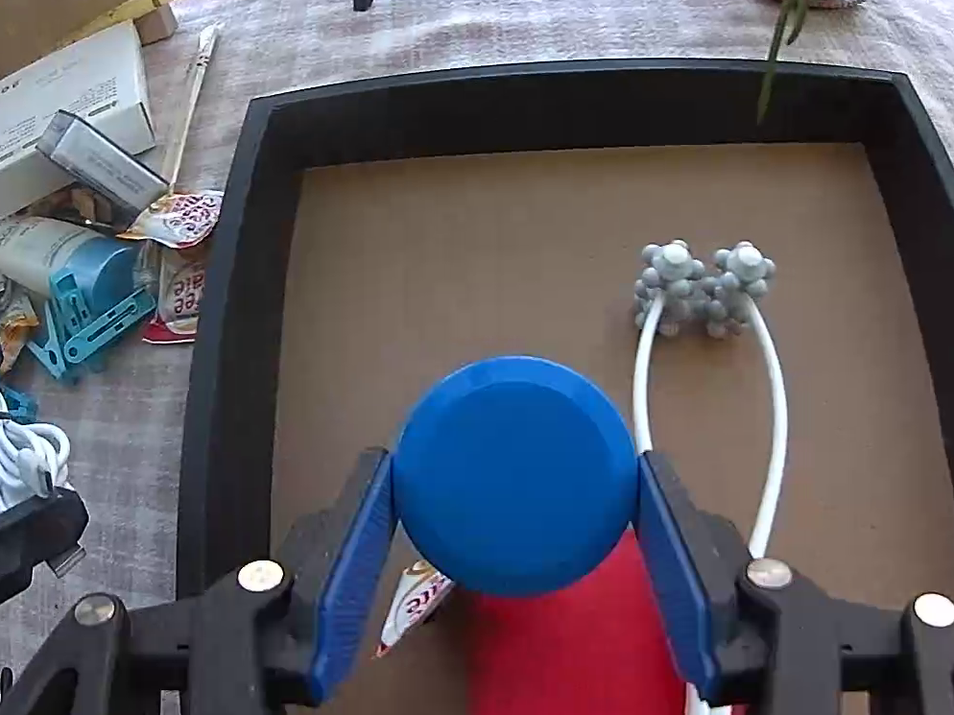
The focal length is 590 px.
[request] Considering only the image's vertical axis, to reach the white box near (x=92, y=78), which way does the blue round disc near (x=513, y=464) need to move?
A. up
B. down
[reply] A. up
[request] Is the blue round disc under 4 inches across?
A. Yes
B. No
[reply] A. Yes
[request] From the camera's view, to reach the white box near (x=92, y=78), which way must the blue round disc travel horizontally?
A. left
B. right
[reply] A. left
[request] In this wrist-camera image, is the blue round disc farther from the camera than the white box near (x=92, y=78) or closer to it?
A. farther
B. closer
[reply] B. closer
